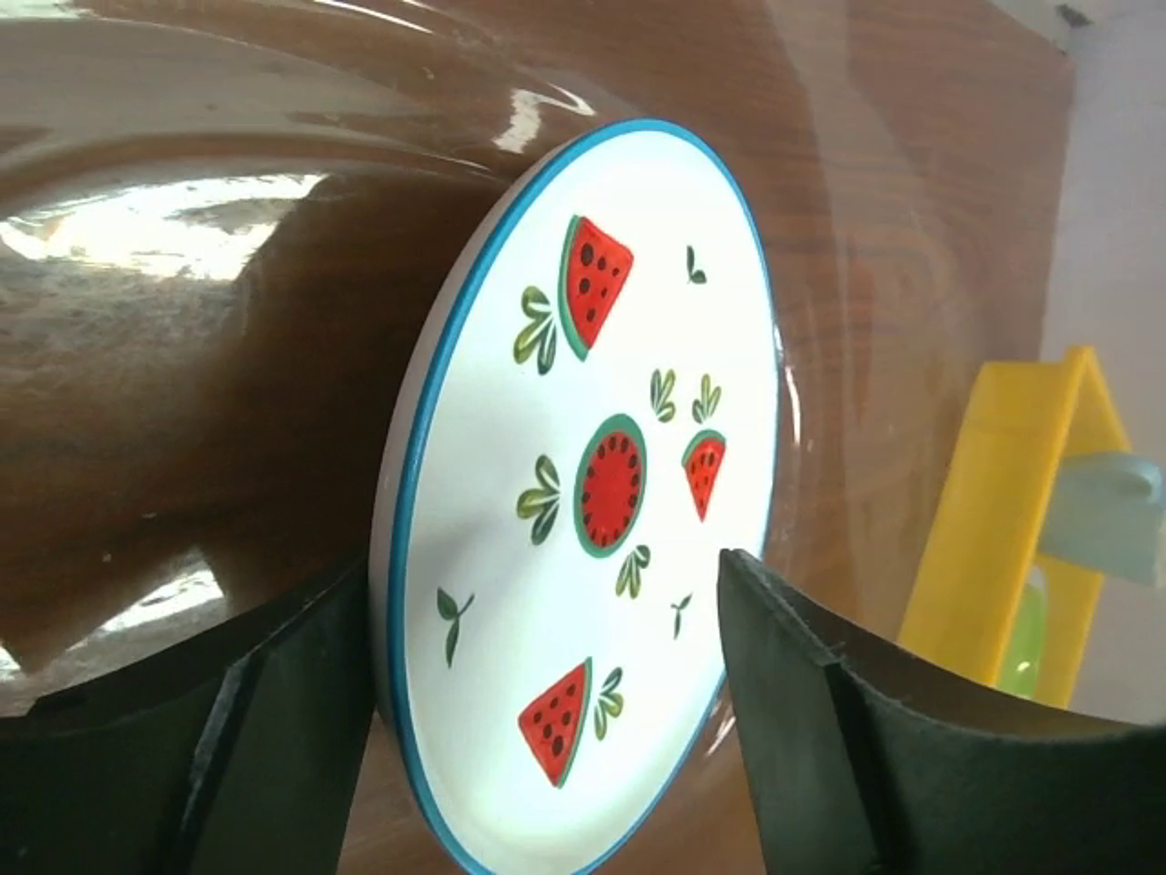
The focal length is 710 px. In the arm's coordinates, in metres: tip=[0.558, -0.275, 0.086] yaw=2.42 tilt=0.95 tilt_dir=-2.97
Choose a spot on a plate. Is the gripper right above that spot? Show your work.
Plate: at (580, 447)
Going straight down, the gripper lands at: (508, 542)
Error right in the picture ≈ 0.028 m
Error up in the picture ≈ 0.018 m
Picture right, in the arm's axes = (cos(yaw), sin(yaw)) = (cos(2.42), sin(2.42)) = (-0.751, 0.661)
Picture up, in the arm's axes = (-sin(yaw), cos(yaw)) = (-0.661, -0.751)
Move = error right · picture right + error up · picture up = 0.028 · (-0.751, 0.661) + 0.018 · (-0.661, -0.751) = (-0.033, 0.005) m
Goal = tip + move = (0.558, -0.275) + (-0.033, 0.005) = (0.525, -0.270) m
Length of the move = √((-0.033)² + 0.005²) = 0.033 m
Lined up (within 0.02 m)? 0.033 ≥ 0.02, so no
